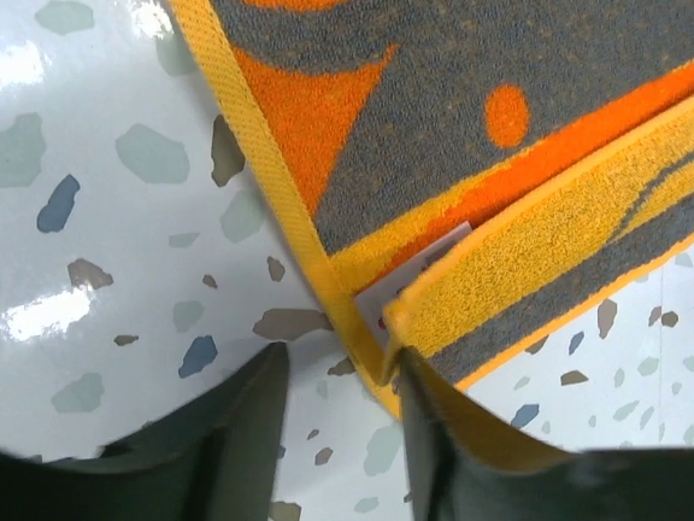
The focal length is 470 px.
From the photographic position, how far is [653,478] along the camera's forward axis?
0.03 m

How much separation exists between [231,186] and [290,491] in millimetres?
119

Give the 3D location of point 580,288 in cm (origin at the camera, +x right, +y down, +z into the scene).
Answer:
(9.8, 1.2, 19.1)

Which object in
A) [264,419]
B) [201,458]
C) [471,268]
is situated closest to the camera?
[201,458]

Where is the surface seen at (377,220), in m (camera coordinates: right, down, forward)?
(0.010, -0.013, 0.148)

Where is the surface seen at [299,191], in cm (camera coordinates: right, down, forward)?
(-1.3, -2.0, 13.6)

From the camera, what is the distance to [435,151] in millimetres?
147

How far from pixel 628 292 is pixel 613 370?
0.140 feet

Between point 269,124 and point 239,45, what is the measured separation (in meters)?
0.02

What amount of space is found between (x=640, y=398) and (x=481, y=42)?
20.5cm

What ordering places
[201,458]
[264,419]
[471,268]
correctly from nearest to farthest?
1. [201,458]
2. [264,419]
3. [471,268]

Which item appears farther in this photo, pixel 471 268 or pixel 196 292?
pixel 471 268

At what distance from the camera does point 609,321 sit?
0.21 meters

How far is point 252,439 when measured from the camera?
0.311 ft

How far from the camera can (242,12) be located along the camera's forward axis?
11.6 cm

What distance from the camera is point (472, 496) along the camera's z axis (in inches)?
1.91

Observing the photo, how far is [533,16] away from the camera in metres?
0.15

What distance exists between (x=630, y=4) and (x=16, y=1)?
0.589ft

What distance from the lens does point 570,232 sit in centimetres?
17.4

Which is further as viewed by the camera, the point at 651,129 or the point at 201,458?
the point at 651,129

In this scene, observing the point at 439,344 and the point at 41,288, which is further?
the point at 439,344

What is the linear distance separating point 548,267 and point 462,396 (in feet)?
0.33

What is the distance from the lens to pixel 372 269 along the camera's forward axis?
15.4 centimetres
